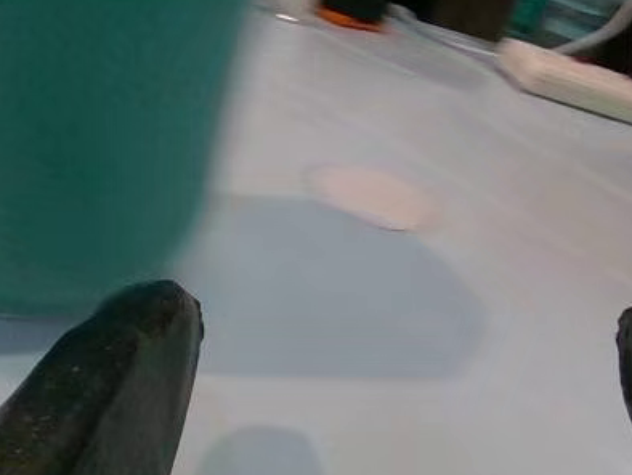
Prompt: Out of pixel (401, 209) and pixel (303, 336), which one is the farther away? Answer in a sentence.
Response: Of pixel (401, 209) and pixel (303, 336), the one with the larger depth is pixel (401, 209).

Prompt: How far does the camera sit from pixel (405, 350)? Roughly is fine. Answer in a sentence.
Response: Pixel (405, 350) sits 17 centimeters from the camera.

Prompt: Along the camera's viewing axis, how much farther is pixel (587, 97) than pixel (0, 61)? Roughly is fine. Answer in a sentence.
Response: The range offset of pixel (587, 97) beyond pixel (0, 61) is 42 centimeters.

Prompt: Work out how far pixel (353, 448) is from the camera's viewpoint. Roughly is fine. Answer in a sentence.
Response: The range from the camera to pixel (353, 448) is 13 centimeters.

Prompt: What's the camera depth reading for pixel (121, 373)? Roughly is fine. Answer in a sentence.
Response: Along the camera's viewing axis, pixel (121, 373) is 7 centimeters out.

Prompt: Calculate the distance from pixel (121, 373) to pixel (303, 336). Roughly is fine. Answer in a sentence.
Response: The direct distance between pixel (121, 373) and pixel (303, 336) works out to 9 centimeters.

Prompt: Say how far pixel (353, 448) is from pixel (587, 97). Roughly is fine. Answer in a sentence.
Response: Pixel (587, 97) lies at a distance from pixel (353, 448) of about 46 centimeters.

